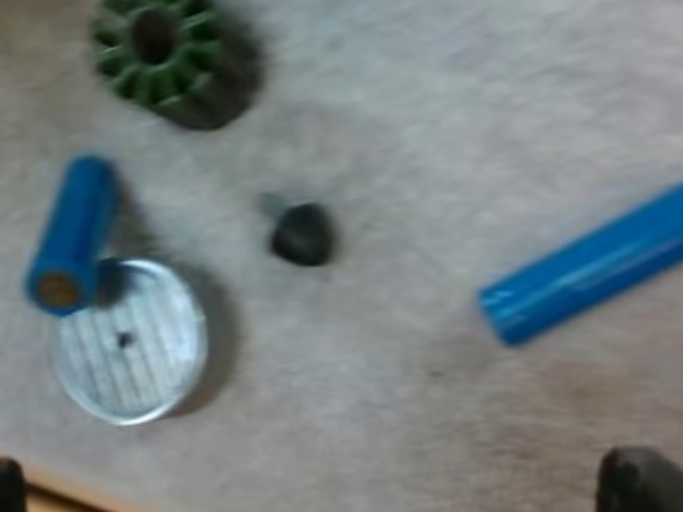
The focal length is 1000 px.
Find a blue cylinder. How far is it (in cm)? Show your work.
Position in the image: (675, 226)
Opposite edges: (588, 236), (617, 291)
Apparent size = sqrt((617 - 588)^2 + (291 - 236)^2) = 62 px
Actual size: about 1.6 cm
Distance = focal length * actual size / apparent size = 1000 * 1.6 / 62 = 25.8 cm
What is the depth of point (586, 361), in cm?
27.1
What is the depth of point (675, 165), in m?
0.268
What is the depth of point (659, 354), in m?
0.266
